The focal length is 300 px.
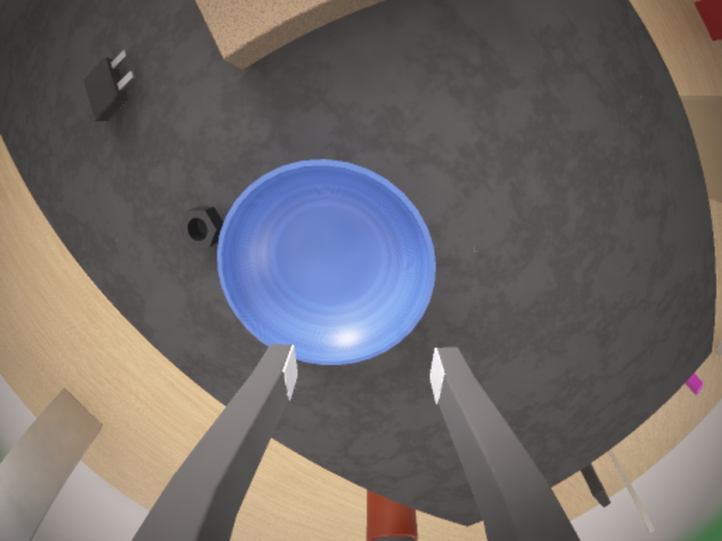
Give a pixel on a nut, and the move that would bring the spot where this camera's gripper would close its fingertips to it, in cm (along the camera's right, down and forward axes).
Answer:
[193,230], offset (-11.7, -6.7, 6.2)

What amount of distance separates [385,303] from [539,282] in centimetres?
11.9

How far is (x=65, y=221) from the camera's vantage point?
0.626ft

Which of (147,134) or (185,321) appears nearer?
(147,134)

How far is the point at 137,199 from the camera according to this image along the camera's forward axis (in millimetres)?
184

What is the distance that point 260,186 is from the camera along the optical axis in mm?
152

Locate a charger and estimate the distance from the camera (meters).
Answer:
(107, 88), 0.136 meters

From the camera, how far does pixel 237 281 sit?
0.182m

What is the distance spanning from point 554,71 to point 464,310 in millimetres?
185

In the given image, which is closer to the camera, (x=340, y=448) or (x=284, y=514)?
(x=340, y=448)

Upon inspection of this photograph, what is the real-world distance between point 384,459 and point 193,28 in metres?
0.423

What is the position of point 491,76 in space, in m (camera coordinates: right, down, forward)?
(0.081, -0.120, 0.150)

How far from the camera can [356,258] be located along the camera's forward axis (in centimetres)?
19.5

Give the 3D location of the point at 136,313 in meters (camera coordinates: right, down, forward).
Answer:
(-0.206, 0.039, 0.224)

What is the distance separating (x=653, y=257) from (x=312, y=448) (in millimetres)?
392

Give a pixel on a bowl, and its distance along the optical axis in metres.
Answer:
(326, 261), 0.196 metres

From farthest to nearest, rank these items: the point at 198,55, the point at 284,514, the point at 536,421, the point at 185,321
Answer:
the point at 284,514
the point at 536,421
the point at 185,321
the point at 198,55

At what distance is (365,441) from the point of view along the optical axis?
27.4 centimetres

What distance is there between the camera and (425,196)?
18.2cm

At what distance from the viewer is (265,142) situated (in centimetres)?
17.1
